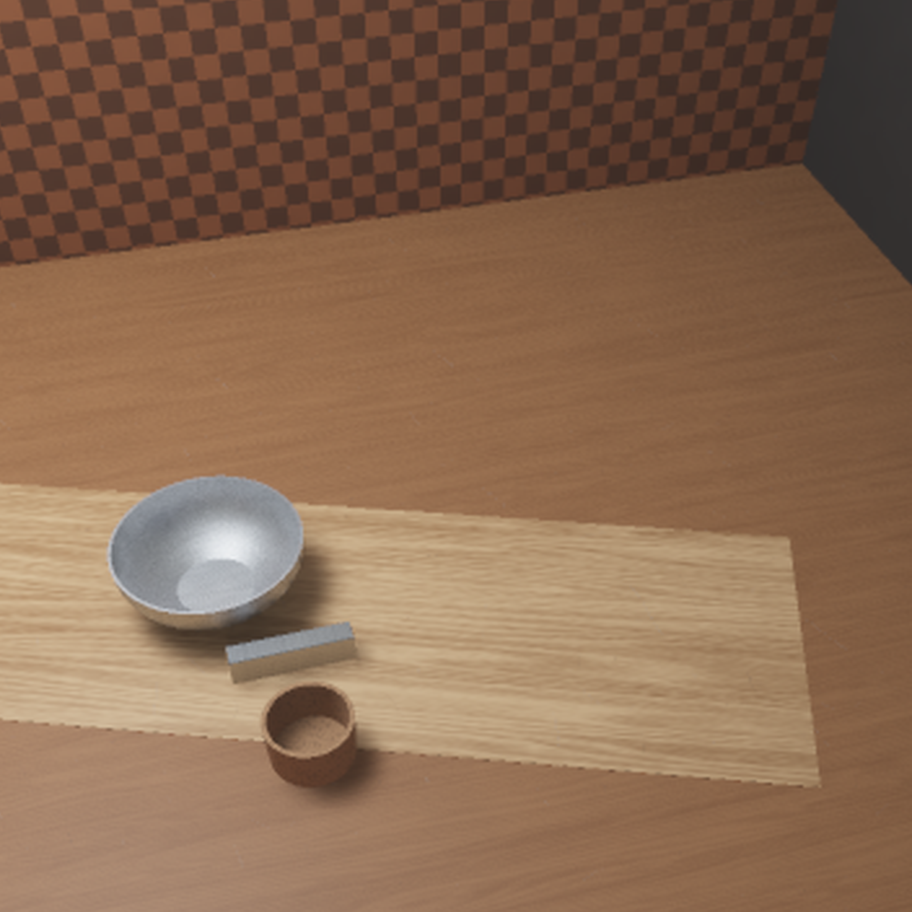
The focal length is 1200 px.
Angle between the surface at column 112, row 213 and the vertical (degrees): 0°
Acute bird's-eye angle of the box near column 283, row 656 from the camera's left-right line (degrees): 15°
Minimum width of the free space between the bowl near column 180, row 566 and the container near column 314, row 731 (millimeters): 72mm
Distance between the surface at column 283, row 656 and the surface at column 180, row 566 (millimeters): 140mm
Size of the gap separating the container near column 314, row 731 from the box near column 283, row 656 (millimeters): 41mm
